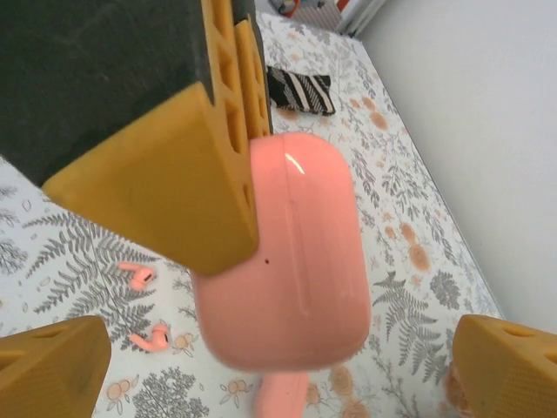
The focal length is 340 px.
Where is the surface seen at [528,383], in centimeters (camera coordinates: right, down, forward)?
(5.0, 3.5, 6.8)

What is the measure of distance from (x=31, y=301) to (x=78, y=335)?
23.4cm

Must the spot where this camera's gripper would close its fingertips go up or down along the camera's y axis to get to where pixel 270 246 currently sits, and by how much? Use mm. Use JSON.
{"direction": "up", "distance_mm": 25}

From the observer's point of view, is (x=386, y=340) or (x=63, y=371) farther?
(x=386, y=340)

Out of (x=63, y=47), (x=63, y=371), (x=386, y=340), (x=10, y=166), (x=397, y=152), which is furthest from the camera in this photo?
(x=397, y=152)

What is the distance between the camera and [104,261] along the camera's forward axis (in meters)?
0.299

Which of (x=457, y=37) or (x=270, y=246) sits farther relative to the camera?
(x=457, y=37)

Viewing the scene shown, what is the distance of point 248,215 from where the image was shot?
72mm

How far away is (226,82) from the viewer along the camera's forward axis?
0.073 metres

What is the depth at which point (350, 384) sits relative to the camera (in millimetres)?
356

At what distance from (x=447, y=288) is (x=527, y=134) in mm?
286

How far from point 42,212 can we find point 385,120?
22.03 inches

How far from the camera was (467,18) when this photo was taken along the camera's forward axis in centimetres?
62.2

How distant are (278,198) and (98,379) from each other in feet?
0.224

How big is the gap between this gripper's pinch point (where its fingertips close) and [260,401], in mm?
239

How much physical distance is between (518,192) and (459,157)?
120 millimetres

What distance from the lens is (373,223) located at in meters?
0.489

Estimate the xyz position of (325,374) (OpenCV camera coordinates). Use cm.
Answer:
(4.7, 17.0, 34.9)

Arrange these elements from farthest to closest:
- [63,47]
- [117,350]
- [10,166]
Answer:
[10,166] > [117,350] > [63,47]

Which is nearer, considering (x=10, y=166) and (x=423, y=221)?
(x=10, y=166)

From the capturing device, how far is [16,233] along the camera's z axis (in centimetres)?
27.8

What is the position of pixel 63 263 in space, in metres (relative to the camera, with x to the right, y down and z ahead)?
(-0.180, 0.046, 0.284)

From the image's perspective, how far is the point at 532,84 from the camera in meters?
0.540

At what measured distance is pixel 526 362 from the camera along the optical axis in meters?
0.068

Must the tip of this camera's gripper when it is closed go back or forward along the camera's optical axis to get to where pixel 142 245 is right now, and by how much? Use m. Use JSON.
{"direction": "back", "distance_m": 0.026}

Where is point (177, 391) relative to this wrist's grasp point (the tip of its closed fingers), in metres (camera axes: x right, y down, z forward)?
(-0.084, 0.117, 0.187)

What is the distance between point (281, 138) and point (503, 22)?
68.7cm
